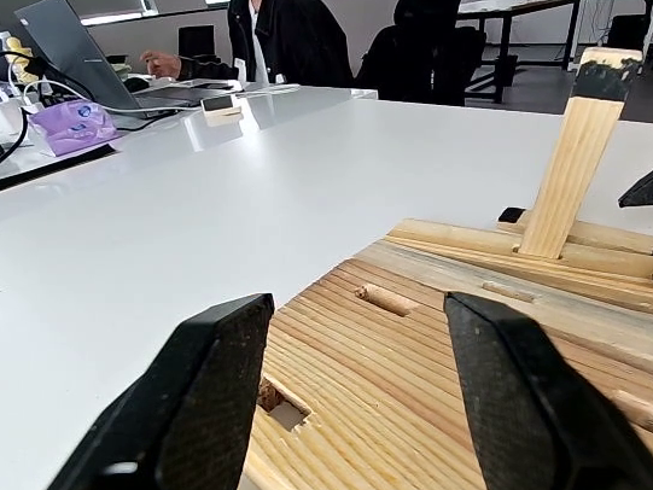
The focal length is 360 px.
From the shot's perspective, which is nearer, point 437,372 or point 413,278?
point 437,372

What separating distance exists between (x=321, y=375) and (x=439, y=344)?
0.210 ft

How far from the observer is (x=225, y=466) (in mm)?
66

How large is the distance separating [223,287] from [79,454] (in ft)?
0.864

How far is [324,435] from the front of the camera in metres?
0.148

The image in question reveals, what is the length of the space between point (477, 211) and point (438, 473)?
27.6 centimetres

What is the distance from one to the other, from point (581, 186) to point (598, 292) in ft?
0.212

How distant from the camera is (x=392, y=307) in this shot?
0.724 ft

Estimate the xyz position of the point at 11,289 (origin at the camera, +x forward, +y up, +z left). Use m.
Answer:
(0.355, -0.042, 0.293)

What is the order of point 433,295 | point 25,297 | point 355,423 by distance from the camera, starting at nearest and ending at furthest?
point 355,423 → point 433,295 → point 25,297

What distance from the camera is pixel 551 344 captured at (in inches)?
2.46

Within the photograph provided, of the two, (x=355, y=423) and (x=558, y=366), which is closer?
(x=558, y=366)

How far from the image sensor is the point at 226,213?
0.437 metres

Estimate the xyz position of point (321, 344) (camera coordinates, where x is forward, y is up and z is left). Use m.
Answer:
(0.195, -0.054, 0.003)

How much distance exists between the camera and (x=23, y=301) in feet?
1.100

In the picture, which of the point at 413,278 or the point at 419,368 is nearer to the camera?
the point at 419,368

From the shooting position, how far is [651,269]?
213 millimetres

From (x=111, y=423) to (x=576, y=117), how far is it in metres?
0.244

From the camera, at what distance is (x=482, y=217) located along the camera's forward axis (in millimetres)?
344

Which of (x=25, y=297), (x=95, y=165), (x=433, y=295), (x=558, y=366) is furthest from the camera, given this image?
(x=95, y=165)

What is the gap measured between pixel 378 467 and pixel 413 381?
44 mm

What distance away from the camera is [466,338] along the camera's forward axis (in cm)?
8.2

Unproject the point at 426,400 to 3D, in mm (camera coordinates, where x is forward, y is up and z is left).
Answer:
(155, -69, -45)
